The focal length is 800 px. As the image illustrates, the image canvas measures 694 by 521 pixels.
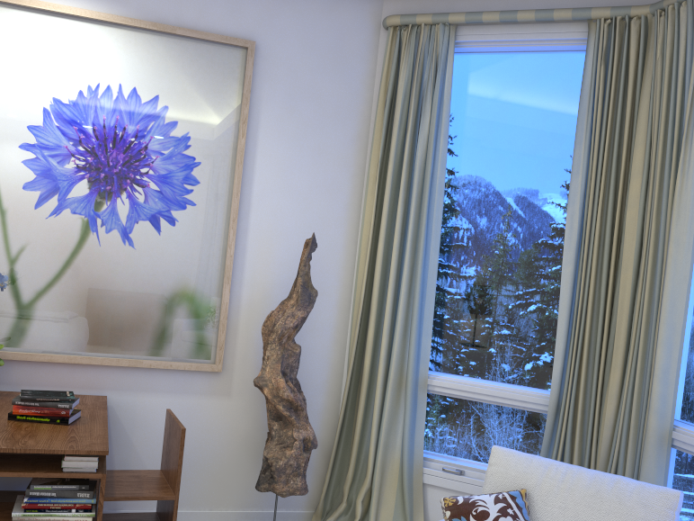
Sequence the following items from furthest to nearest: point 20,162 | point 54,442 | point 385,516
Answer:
point 385,516 > point 20,162 > point 54,442

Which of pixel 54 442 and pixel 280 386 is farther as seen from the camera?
pixel 280 386

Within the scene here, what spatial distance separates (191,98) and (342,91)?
2.24 feet

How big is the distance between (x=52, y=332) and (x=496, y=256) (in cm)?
192

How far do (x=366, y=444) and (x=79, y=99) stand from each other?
6.37ft

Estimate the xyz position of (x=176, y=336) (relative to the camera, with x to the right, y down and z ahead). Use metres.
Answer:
(-0.74, 0.33, 3.48)

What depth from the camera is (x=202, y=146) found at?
3.49m

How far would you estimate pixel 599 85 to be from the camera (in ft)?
10.6

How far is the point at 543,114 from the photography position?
136 inches

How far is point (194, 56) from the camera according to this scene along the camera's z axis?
3.46 meters

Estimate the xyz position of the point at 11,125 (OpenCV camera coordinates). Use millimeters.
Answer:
(-1361, -545, 3260)

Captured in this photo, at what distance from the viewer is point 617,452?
3.02 meters

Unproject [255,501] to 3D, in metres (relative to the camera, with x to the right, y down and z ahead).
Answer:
(-0.42, 1.10, 3.62)

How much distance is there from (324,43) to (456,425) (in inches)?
71.3

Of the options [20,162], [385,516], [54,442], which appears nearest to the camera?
[54,442]

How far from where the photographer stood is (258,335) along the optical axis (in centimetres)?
360

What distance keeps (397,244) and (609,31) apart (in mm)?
1226

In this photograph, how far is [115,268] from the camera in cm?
340

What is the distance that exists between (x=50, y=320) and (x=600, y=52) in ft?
8.22

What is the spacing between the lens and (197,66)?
3470 mm

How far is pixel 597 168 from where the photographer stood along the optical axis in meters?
3.24

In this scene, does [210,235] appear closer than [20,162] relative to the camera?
No
